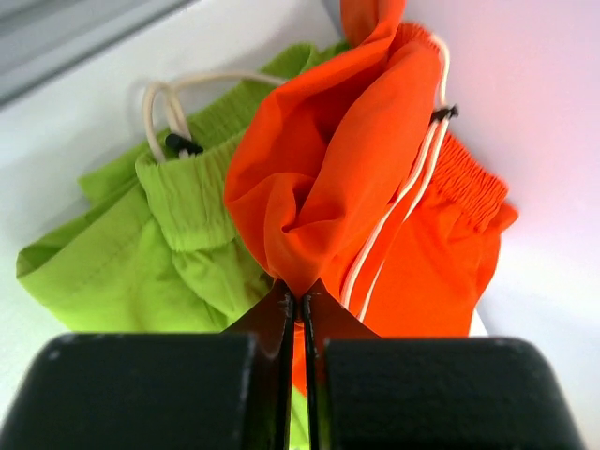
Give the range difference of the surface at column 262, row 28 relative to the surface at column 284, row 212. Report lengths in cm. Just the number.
12.8
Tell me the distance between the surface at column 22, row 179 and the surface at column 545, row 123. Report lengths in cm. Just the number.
34.4
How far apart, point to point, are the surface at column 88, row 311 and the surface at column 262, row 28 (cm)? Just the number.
22.0
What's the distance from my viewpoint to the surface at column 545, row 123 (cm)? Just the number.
28.1
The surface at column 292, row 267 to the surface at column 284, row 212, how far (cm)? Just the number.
2.4
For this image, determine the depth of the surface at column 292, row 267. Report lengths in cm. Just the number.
12.4
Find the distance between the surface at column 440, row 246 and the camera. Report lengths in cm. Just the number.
30.0
